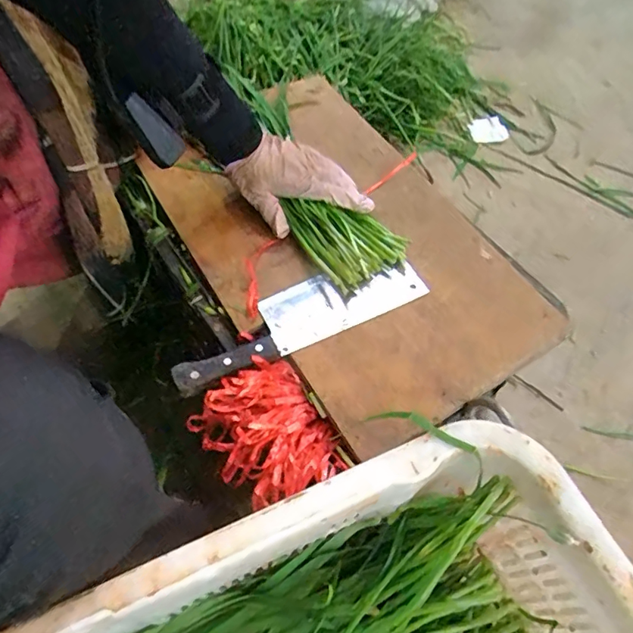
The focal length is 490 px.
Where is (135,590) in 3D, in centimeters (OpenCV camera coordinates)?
(-11.0, 16.7, 29.7)

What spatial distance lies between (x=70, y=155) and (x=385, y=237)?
323 mm

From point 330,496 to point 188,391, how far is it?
169 mm

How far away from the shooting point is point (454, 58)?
125.8 cm

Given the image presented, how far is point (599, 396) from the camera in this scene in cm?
77.4

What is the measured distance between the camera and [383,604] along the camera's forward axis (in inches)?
15.46

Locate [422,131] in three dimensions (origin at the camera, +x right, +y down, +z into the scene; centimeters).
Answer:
(22.5, -39.2, 103.2)

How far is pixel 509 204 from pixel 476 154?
16.0 centimetres

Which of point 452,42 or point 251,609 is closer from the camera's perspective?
point 251,609

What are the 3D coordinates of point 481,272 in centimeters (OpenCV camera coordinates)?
(17.9, -4.7, 52.9)

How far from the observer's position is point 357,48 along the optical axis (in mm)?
1047

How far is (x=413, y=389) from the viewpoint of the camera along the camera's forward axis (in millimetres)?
452

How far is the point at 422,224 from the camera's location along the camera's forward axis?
22.72 inches

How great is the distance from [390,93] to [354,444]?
2.668ft

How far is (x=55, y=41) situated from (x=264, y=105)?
25.2 cm

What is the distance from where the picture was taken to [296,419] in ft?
1.398

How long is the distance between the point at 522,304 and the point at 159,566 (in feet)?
1.340

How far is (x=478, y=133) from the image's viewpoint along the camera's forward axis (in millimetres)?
1069

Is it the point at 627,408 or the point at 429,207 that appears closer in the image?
the point at 429,207

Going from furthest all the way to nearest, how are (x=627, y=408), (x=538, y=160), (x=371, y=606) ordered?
(x=538, y=160), (x=627, y=408), (x=371, y=606)

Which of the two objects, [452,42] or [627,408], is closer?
[627,408]

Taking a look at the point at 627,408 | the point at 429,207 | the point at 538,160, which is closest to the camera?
the point at 429,207

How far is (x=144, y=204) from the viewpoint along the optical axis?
0.563 meters
